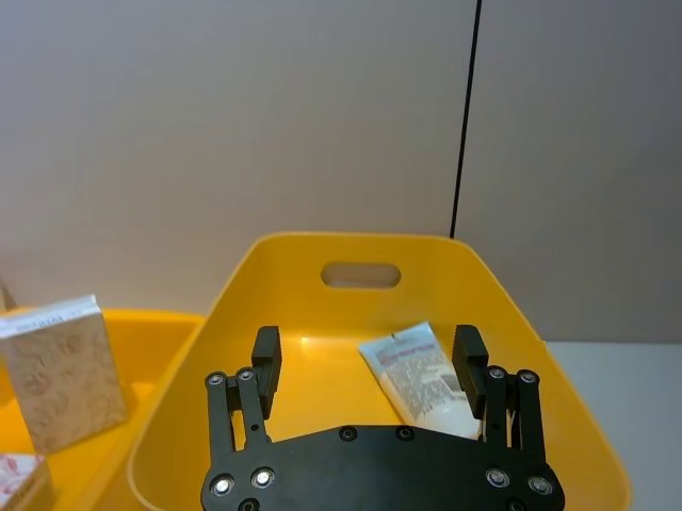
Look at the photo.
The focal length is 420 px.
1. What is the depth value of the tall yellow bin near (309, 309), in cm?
about 43.1 centimeters
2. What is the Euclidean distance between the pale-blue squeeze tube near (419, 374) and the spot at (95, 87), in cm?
about 36.4 centimeters
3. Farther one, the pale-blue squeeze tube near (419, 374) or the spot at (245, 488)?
the pale-blue squeeze tube near (419, 374)
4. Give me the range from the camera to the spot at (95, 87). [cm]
about 35.5 centimeters
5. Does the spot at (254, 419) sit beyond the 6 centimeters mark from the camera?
yes
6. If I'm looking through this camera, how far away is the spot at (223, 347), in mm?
about 286 millimeters
